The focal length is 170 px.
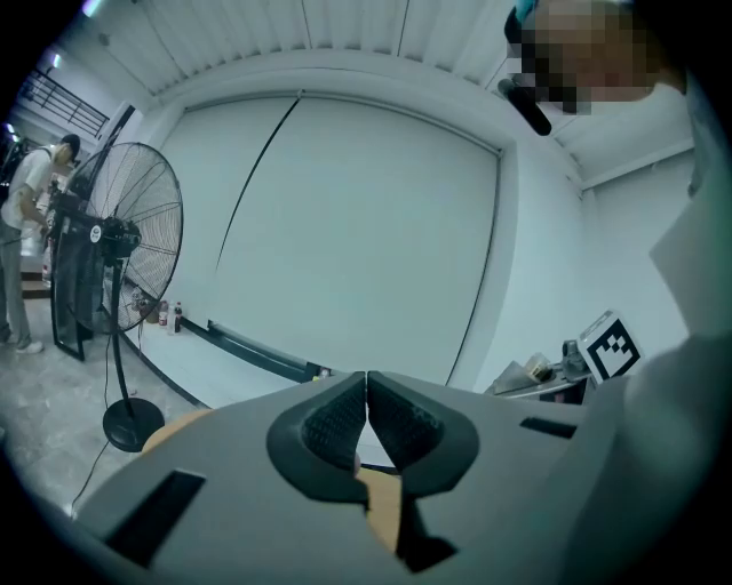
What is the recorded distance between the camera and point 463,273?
1026mm

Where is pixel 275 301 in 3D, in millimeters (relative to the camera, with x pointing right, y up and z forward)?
(-547, -64, 977)

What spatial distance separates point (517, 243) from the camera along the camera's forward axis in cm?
83.1

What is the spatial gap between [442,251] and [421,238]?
0.157 m

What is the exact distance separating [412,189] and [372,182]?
261 mm

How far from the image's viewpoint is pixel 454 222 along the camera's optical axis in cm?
101.6

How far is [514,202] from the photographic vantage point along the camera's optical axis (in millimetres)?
867

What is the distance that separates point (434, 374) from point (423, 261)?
2.421ft

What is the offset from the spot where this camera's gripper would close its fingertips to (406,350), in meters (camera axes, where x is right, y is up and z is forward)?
(0.244, -0.315, 0.906)

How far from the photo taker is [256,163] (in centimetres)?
96.5

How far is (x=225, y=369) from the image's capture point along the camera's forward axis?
34.93 inches

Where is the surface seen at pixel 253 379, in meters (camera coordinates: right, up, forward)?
(-0.716, -0.573, 0.920)

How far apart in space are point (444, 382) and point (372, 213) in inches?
47.29

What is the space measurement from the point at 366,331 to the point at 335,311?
21.8cm

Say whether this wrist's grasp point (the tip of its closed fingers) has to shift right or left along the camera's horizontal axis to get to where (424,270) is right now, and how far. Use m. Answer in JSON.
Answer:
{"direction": "right", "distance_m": 0.352}

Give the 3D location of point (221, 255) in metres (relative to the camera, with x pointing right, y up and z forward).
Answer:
(-0.972, 0.238, 0.958)

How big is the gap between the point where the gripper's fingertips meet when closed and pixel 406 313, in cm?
93.6

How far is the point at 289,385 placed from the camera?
1.012 meters

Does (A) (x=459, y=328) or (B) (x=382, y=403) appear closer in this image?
(B) (x=382, y=403)

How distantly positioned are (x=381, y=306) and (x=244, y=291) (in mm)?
868

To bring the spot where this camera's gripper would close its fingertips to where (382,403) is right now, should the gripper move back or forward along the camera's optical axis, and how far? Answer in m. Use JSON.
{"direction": "back", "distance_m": 0.019}

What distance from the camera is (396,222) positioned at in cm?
100.0

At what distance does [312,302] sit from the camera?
0.986 m

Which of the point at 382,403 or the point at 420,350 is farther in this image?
the point at 420,350
